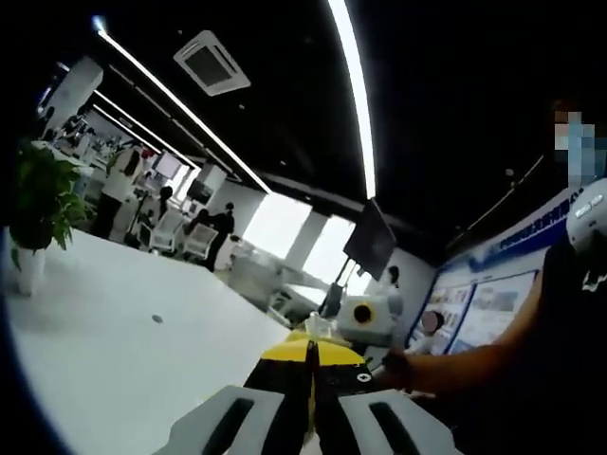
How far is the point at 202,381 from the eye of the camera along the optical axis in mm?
349

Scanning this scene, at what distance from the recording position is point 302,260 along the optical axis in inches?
203.60

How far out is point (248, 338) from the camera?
27.75 inches

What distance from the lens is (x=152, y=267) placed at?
0.725 meters

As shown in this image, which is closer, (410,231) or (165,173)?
(165,173)

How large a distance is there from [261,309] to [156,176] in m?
2.799

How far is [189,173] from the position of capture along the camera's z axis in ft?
17.109

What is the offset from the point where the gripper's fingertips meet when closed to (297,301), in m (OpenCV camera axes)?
(-0.202, 0.620, 2.320)

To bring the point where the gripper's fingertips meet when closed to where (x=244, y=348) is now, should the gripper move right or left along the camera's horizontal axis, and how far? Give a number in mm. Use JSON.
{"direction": "left", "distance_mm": 244}

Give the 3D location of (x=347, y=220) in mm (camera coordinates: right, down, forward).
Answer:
(890, -729, 5228)

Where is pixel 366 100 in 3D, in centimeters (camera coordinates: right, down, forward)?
(43.1, -121.0, 127.3)

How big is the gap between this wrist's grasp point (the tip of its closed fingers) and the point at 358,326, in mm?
124

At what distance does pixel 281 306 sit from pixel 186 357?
2111 mm

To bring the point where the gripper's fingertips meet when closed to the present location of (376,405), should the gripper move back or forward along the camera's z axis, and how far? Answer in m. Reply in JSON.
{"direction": "back", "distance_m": 0.077}

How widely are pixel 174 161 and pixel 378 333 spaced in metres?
3.590

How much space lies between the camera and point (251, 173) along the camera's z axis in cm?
477.4

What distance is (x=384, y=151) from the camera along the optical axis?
2.408 metres

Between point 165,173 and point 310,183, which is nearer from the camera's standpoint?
point 165,173

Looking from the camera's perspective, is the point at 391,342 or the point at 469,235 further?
the point at 469,235

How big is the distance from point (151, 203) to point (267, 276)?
1991 mm

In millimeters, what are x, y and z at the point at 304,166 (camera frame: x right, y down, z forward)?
(-183, -1685, 3910)

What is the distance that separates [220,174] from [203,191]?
2821 millimetres

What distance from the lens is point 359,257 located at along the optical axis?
1.156m

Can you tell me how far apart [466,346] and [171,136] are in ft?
26.391

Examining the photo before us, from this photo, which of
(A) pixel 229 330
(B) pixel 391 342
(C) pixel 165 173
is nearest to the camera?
(B) pixel 391 342

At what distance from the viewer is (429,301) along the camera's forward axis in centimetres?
372.9

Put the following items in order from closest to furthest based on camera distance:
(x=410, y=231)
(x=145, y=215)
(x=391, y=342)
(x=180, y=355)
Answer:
1. (x=391, y=342)
2. (x=180, y=355)
3. (x=145, y=215)
4. (x=410, y=231)
